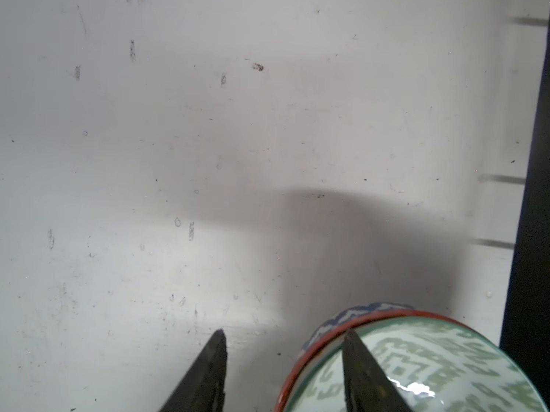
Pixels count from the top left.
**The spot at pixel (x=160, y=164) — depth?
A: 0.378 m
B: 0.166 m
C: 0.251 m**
B

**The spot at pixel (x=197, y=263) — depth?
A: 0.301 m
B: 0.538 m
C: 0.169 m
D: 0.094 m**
C

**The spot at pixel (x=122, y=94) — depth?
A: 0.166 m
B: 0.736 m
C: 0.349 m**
A

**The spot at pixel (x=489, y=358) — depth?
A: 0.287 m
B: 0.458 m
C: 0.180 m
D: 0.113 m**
D

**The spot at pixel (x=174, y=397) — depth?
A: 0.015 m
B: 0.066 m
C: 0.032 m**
B

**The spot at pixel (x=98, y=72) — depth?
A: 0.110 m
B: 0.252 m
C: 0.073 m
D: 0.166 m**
D

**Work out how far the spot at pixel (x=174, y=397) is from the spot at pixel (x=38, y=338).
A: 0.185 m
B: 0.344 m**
A

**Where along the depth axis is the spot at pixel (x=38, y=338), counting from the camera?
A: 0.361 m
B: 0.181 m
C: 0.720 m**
B

